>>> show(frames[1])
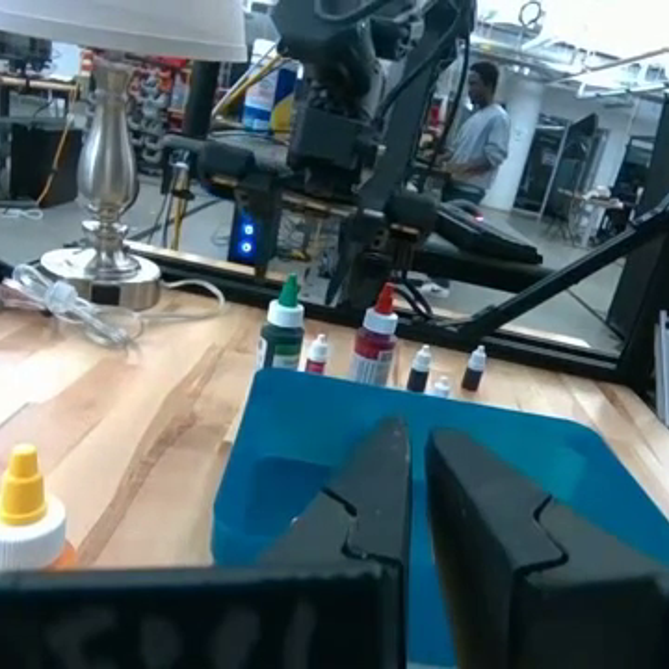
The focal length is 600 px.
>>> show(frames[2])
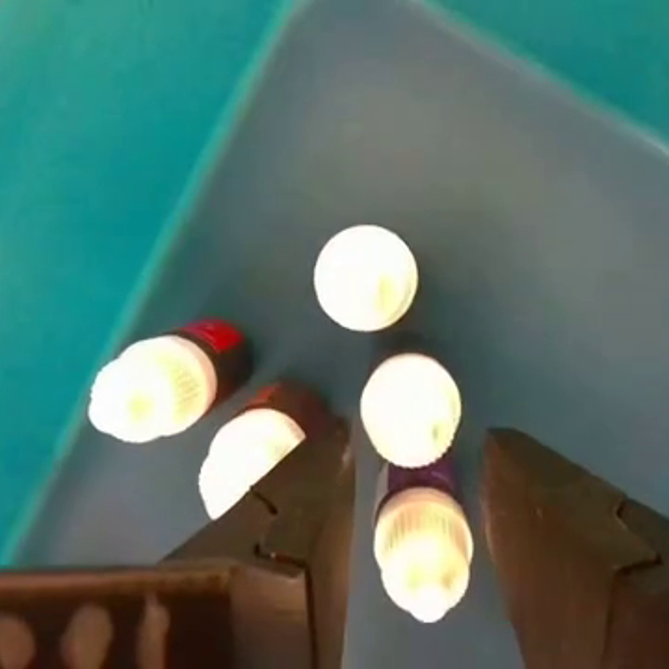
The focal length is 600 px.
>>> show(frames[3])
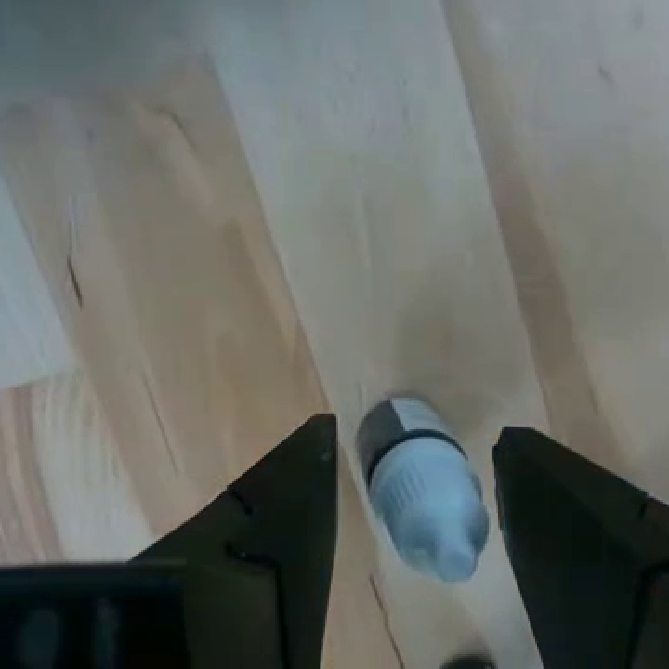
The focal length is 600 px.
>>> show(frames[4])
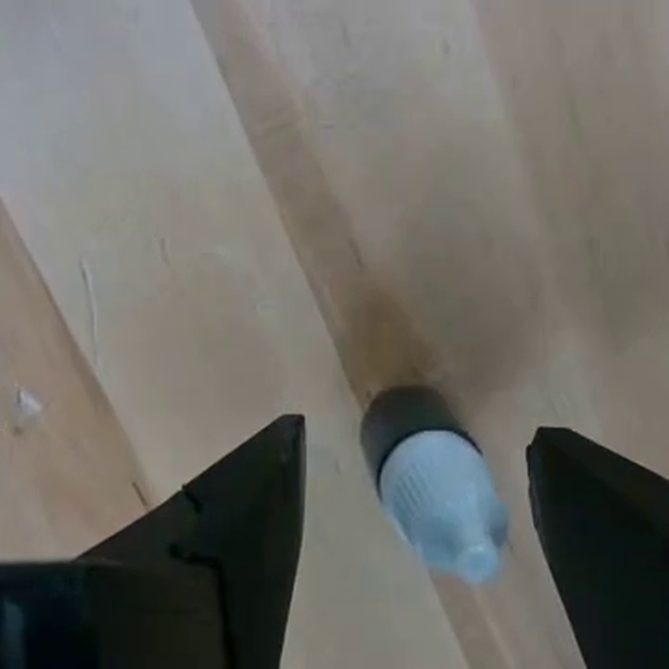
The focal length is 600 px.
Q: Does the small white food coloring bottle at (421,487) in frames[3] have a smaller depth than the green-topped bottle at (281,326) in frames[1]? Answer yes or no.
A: Yes.
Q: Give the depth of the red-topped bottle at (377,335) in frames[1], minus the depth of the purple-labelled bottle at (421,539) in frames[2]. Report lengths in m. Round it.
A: 0.35 m.
